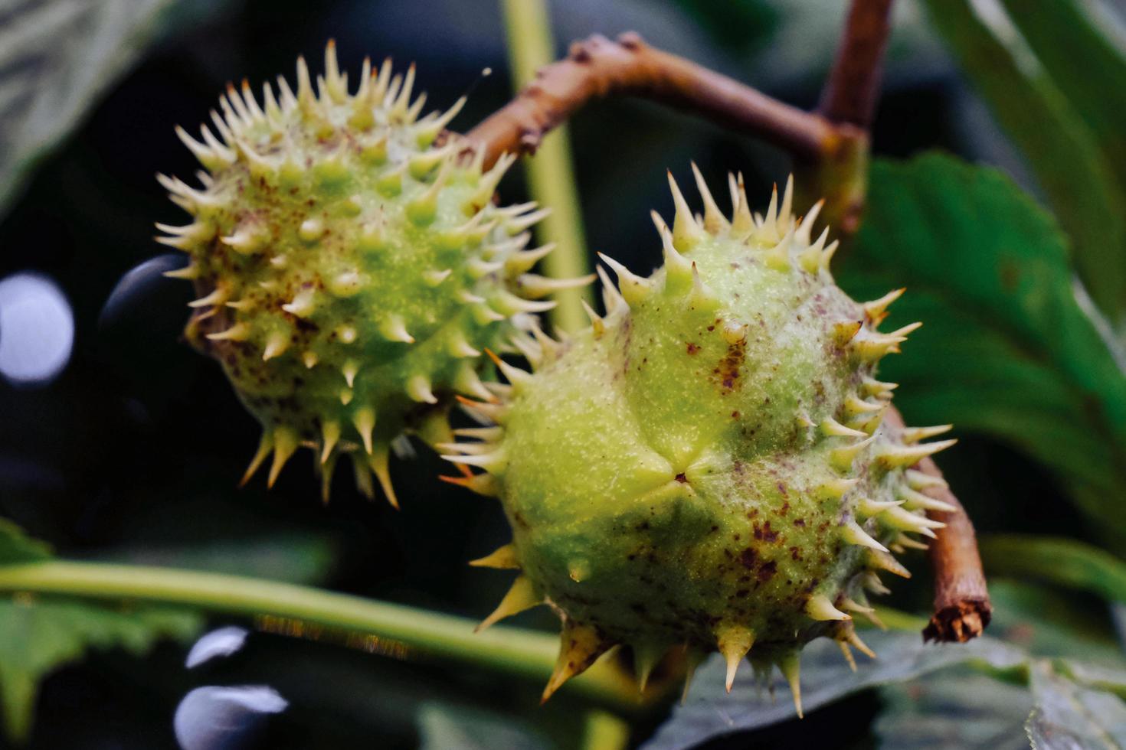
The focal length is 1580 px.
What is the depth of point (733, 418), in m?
0.166
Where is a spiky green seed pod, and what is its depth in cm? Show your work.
Pixel: (707, 455)
Endpoints: (550, 694), (833, 244)
Size in pixels = √((833 - 550)² + (694 - 244)²) = 532 px
Physical size ≈ 5.7 cm
Depth = focal length · physical size / size in pixels = 1580 · 5.7 / 532 = 16.9 cm
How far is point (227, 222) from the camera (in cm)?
19.0
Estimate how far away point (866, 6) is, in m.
0.216
